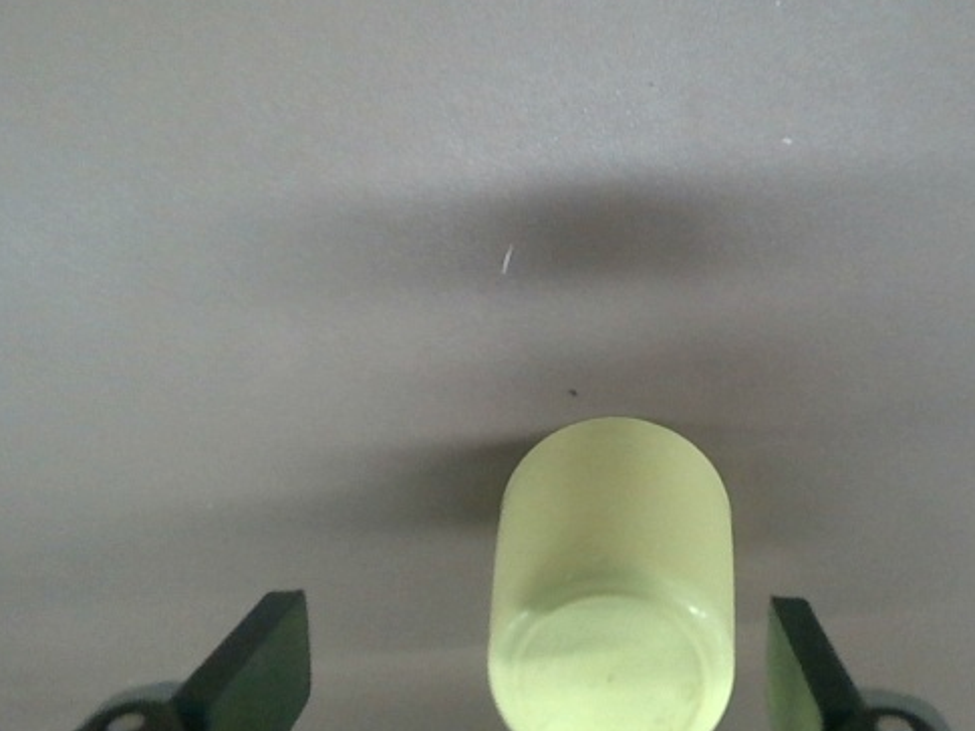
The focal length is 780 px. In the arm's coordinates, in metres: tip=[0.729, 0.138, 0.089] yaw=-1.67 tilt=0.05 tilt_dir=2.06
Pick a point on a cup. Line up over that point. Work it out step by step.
Cup: pixel (611, 601)
Spot straight below the gripper: (549, 595)
Gap right in the image ≈ 0.013 m
Gap up in the image ≈ -0.001 m
Image right, in the arm's axes = (cos(yaw), sin(yaw)) = (cos(-1.67), sin(-1.67)) = (-0.099, -0.995)
Image up, in the arm's axes = (-sin(yaw), cos(yaw)) = (0.995, -0.099)
Move = gap right * image right + gap up * image up = 0.013 * (-0.099, -0.995) + (-0.001) * (0.995, -0.099) = (-0.002, -0.013) m
Goal = tip + move = (0.729, 0.138) + (-0.002, -0.013) = (0.727, 0.125) m
Distance to move = sqrt((-0.002)^2 + (-0.013)^2) = 0.013 m
Lined up already (within 0.02 m)? 0.013 < 0.02, so yes
